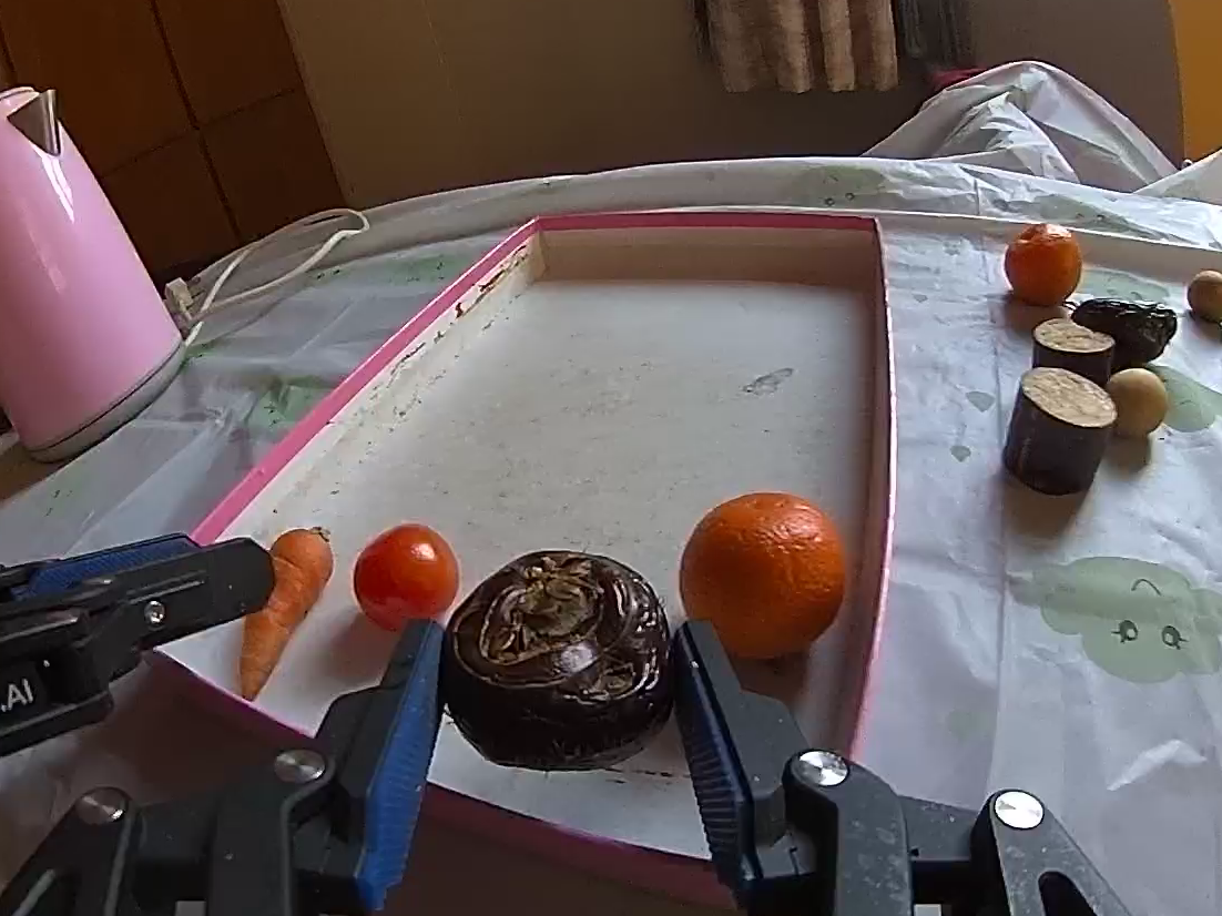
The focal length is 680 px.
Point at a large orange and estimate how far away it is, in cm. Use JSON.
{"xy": [761, 571], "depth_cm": 13.7}
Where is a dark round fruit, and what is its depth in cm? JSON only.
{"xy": [558, 655], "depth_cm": 10.6}
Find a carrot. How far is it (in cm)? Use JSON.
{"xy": [298, 556], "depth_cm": 19.5}
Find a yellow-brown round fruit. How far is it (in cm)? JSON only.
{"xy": [1137, 390], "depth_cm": 16.8}
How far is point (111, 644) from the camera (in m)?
0.11
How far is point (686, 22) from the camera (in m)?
1.08
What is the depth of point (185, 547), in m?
0.17
